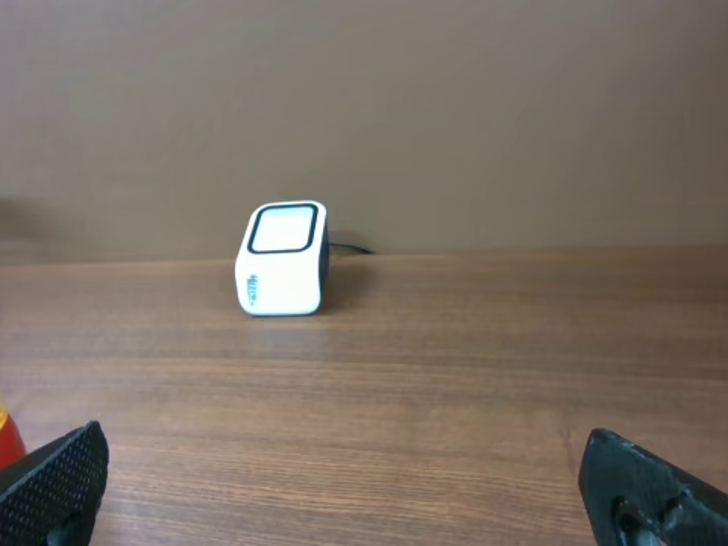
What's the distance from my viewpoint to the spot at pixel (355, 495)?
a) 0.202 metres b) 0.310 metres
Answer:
b
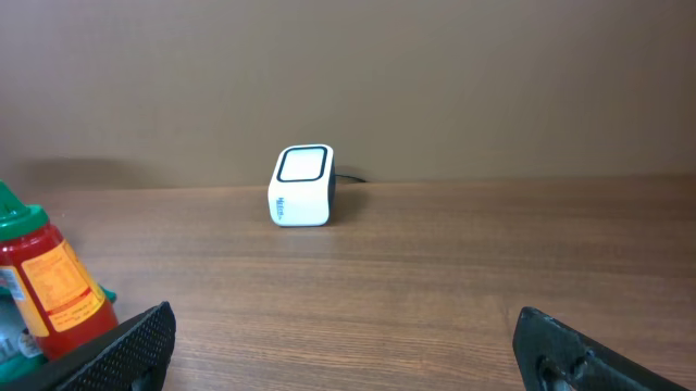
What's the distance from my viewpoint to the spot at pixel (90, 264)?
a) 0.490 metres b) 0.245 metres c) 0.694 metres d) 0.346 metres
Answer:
a
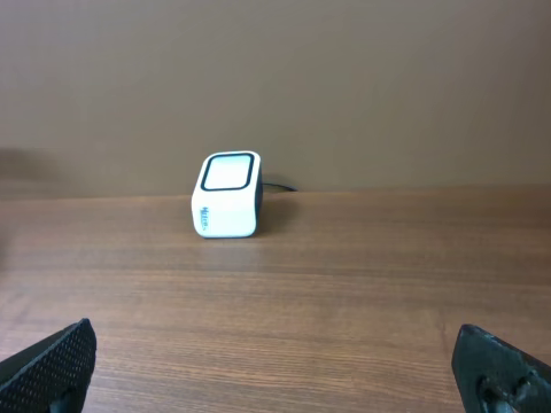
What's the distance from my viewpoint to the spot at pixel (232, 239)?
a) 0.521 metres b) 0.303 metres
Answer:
a
